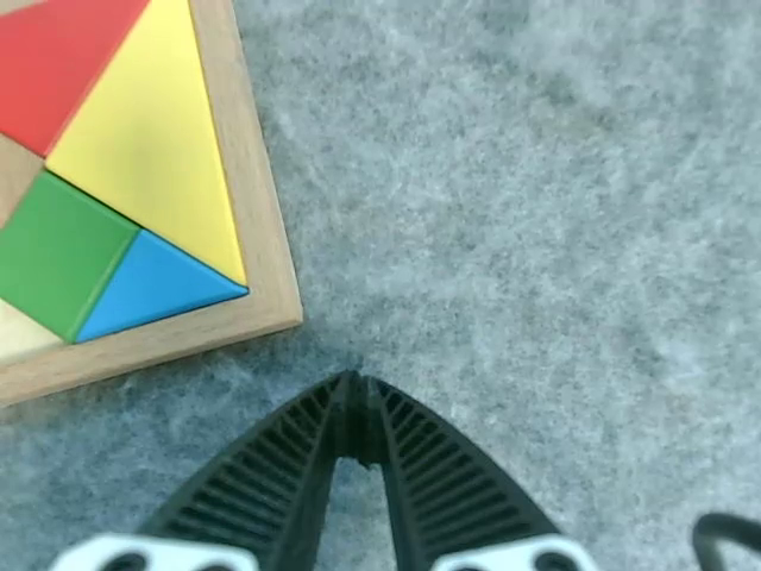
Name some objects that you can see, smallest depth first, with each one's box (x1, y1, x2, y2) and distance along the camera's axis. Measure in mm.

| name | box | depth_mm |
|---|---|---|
| blue triangle block | [76, 230, 247, 343] | 136 |
| wooden puzzle tray | [0, 0, 302, 406] | 139 |
| green square block | [0, 171, 139, 343] | 140 |
| yellow triangle block | [0, 300, 64, 365] | 141 |
| yellow triangle block | [46, 0, 246, 286] | 141 |
| red puzzle block | [0, 0, 149, 156] | 149 |

